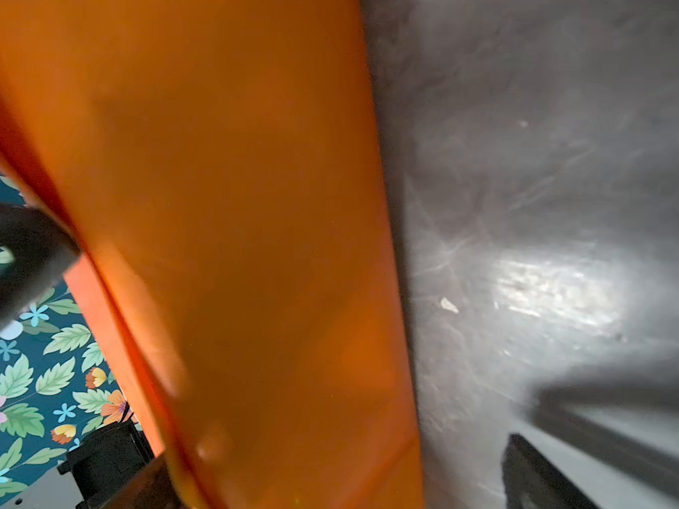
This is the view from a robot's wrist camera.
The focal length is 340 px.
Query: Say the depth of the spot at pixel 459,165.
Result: 8.2 cm
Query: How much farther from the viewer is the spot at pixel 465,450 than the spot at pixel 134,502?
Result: 4.3 cm
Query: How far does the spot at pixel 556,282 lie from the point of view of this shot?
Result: 7.6 cm
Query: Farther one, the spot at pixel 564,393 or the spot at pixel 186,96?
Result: the spot at pixel 564,393
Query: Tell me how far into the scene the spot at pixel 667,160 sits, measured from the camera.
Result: 5.7 cm
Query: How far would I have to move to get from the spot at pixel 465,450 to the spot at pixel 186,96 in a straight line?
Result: 13.0 cm
